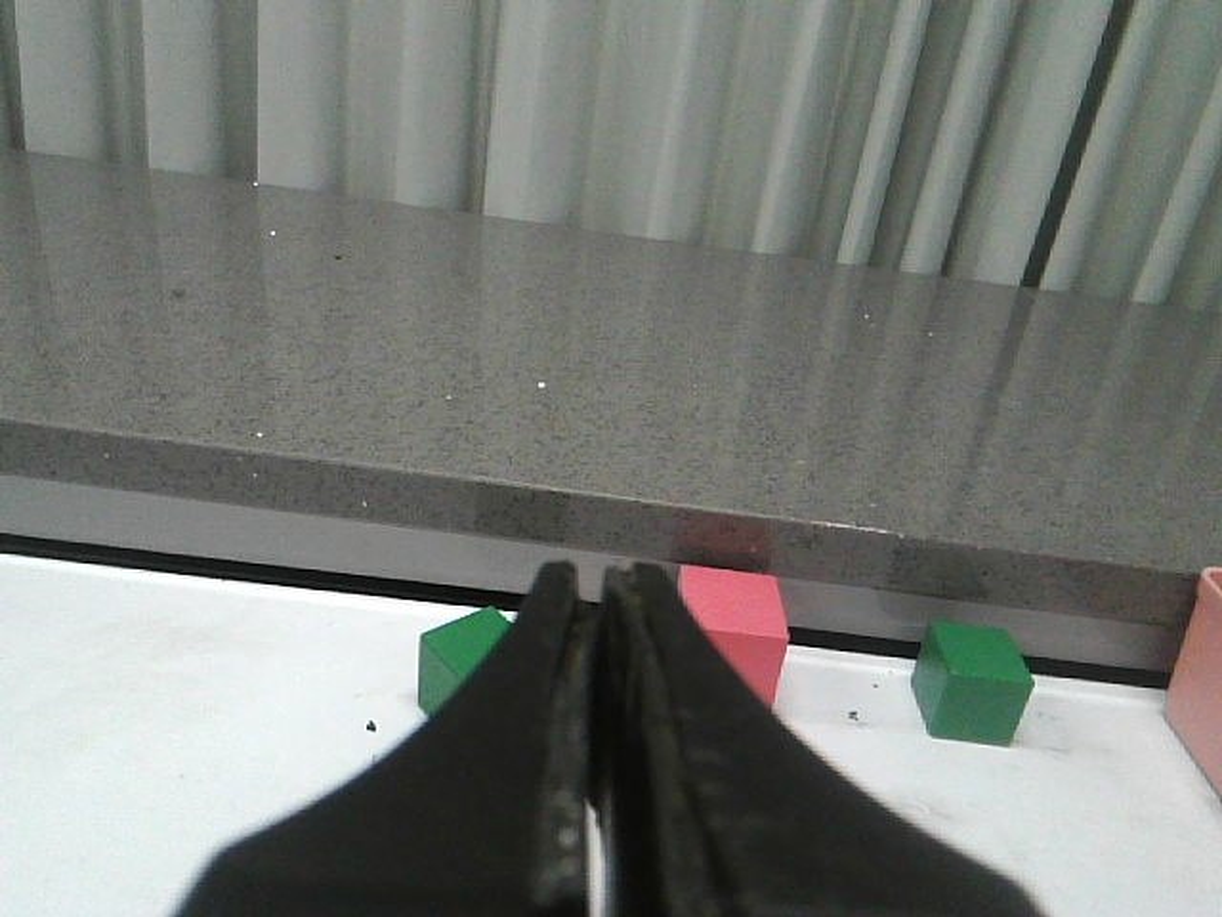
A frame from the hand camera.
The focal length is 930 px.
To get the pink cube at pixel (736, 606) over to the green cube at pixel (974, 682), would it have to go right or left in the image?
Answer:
Right
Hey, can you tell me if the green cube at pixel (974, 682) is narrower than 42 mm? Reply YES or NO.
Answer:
NO
